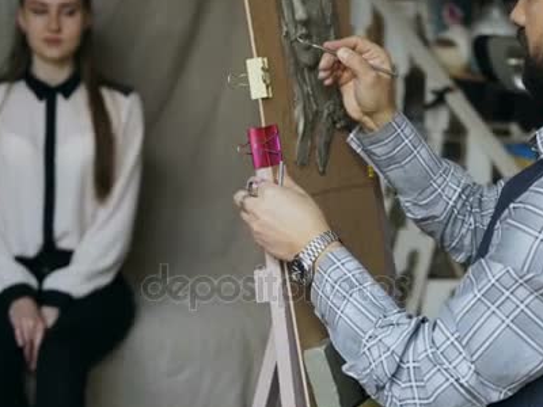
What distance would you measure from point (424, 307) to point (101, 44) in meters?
1.09

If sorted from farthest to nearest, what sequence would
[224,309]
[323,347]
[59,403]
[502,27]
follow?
[502,27] > [224,309] > [59,403] > [323,347]

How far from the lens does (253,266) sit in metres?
2.41

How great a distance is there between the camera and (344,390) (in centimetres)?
120

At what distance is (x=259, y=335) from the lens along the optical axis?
2190mm

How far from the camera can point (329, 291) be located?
1068 millimetres

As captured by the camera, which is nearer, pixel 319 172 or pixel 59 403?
pixel 319 172

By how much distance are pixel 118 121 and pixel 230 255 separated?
0.50 m

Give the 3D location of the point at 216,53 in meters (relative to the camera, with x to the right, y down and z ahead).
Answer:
(-0.14, -0.37, 2.39)

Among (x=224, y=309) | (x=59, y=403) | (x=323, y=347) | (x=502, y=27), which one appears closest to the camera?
(x=323, y=347)

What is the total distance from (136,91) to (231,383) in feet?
2.33

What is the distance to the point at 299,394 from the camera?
1.20 metres

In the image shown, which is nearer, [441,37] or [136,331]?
[136,331]

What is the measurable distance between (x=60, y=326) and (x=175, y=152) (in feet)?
2.05

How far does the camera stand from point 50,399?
1870 millimetres

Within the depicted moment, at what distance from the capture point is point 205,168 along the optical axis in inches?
95.4

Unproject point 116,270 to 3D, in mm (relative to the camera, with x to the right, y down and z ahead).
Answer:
(-333, 144, 2084)

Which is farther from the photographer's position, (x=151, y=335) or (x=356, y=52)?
(x=151, y=335)

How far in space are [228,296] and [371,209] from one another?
91 centimetres

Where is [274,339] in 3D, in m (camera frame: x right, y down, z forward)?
(0.00, 0.17, 1.21)

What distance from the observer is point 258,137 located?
1178mm

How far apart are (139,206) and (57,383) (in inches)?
24.8

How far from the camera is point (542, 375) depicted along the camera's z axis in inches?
39.0
